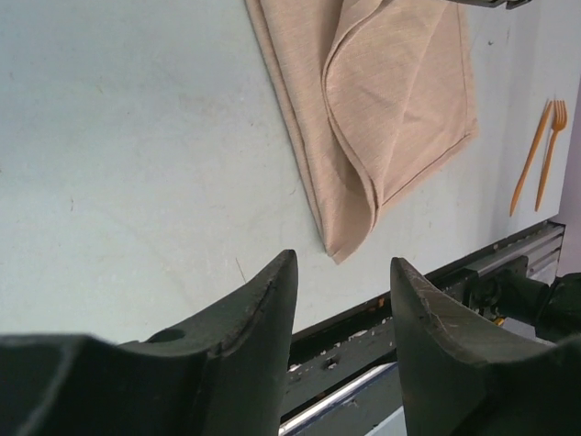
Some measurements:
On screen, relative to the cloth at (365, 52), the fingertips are lower.
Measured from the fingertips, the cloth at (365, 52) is 18.6 cm away.
